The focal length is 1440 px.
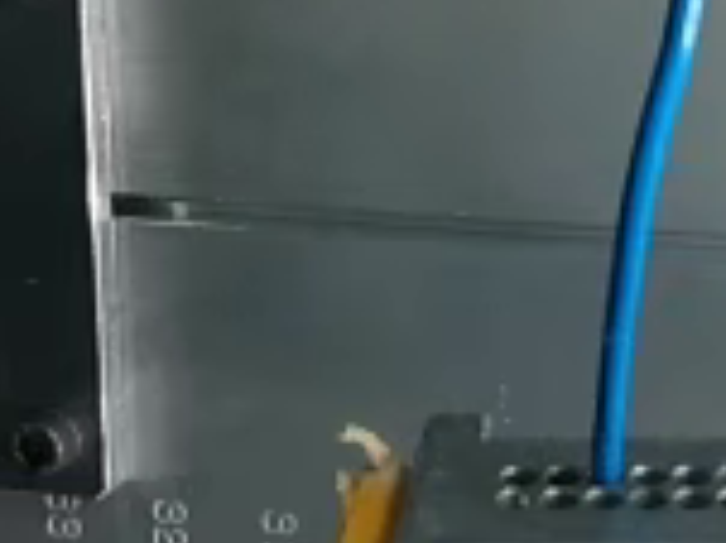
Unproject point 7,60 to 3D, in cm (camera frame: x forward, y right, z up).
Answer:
(24.9, -5.6, 3.4)

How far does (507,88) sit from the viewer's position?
0.734ft

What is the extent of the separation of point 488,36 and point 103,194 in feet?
0.232

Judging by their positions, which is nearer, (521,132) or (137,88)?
(521,132)

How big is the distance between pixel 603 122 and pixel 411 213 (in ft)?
0.114

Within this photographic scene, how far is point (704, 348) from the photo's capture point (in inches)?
8.65

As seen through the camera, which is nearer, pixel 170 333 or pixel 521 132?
pixel 521 132

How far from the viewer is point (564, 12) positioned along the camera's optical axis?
0.716 feet

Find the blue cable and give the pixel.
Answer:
(656, 136)

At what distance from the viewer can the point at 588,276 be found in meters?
0.225

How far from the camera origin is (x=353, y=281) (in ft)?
0.784

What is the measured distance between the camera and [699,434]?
0.730ft

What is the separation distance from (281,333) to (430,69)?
0.051m

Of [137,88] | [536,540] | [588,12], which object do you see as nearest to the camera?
[536,540]

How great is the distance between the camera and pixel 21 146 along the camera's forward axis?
251 mm

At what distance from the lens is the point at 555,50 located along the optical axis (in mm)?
220

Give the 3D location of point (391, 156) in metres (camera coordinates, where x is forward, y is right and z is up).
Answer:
(0.233, 0.005, 0.018)

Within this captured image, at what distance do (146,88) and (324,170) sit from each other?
0.032 m
